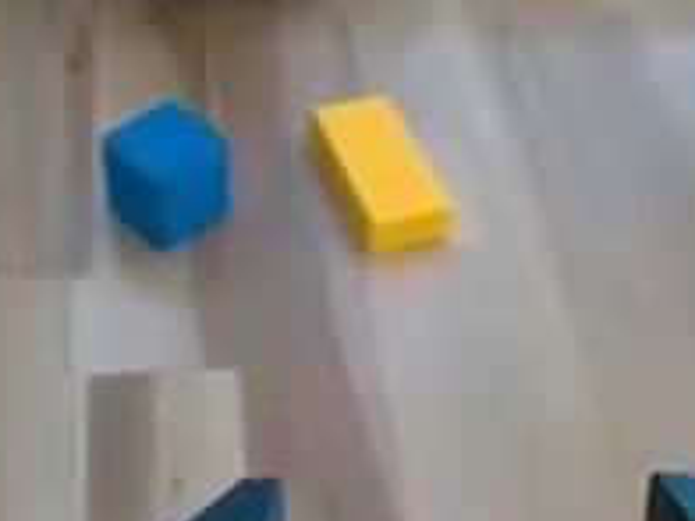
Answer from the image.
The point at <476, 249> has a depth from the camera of 0.393 metres.
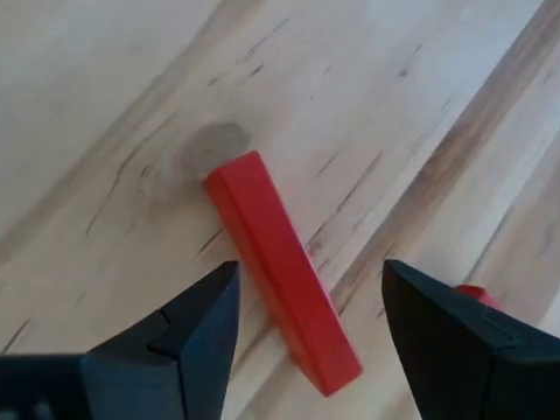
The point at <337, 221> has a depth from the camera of 0.144 metres.
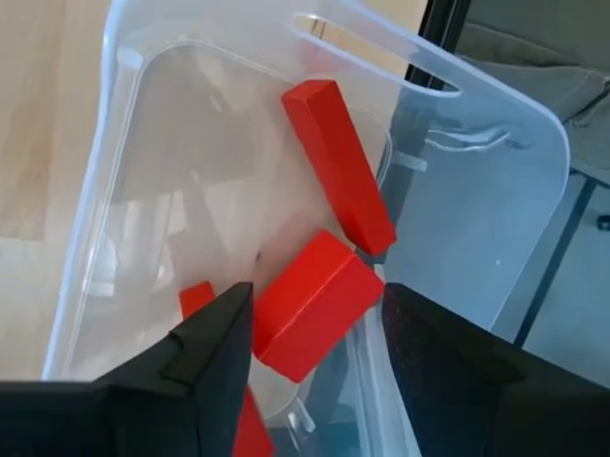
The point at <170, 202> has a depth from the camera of 0.169 metres.
